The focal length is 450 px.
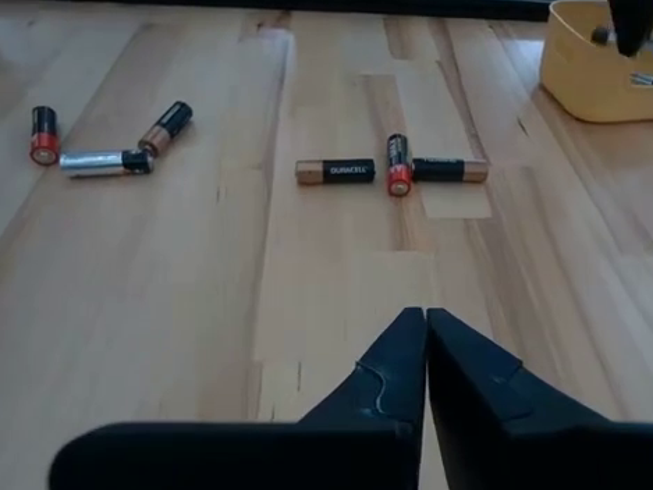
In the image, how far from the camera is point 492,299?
0.738 ft

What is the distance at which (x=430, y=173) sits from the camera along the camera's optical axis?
0.928 feet

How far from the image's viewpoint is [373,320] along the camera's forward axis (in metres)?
0.22

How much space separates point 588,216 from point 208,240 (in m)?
0.23

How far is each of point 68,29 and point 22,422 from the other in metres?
0.38

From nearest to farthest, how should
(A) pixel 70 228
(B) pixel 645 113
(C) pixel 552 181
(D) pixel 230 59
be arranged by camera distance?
1. (A) pixel 70 228
2. (C) pixel 552 181
3. (B) pixel 645 113
4. (D) pixel 230 59

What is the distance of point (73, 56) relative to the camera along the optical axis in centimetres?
39.8

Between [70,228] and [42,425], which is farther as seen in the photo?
[70,228]

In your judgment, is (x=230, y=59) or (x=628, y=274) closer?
(x=628, y=274)

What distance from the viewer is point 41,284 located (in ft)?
0.78

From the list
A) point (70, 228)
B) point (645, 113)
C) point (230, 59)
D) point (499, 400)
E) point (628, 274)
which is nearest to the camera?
point (499, 400)

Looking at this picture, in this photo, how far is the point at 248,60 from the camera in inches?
15.74

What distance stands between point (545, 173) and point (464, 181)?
0.06 meters

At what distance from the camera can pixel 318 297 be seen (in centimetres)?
22.9

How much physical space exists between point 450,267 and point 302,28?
1.044 feet

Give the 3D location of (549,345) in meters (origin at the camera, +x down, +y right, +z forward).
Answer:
(0.049, 0.107, 0.206)

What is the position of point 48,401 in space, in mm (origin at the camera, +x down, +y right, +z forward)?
(64, -113, 196)

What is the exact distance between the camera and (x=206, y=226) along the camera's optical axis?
0.864 feet

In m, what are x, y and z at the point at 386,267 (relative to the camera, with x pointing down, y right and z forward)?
(0.012, 0.033, 0.241)

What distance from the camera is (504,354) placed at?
0.07m

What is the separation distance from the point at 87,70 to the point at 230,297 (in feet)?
0.87

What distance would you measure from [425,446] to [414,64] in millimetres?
332

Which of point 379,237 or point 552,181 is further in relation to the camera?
point 552,181
